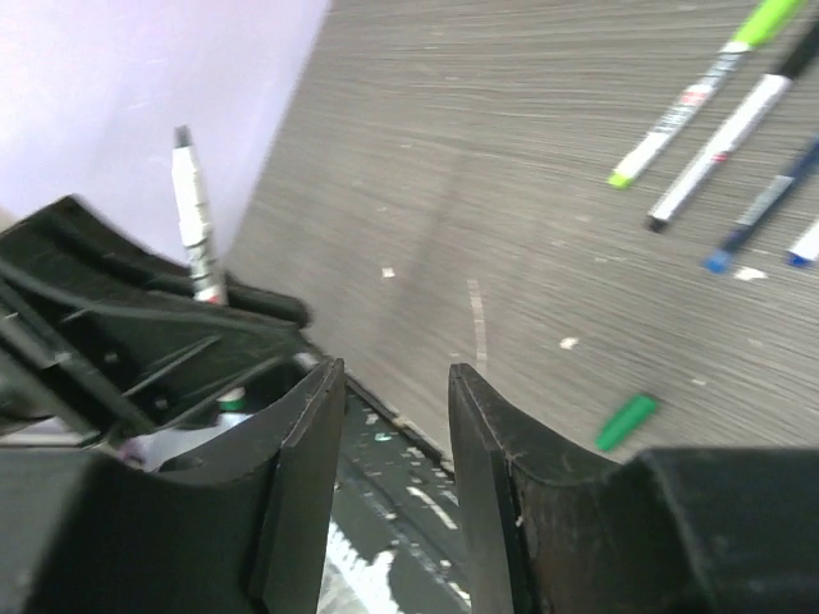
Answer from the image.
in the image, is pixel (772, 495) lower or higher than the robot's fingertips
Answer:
lower
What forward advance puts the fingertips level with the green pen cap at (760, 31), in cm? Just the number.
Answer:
22.0
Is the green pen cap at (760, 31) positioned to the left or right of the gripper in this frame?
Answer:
right
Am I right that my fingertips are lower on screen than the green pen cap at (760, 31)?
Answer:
yes
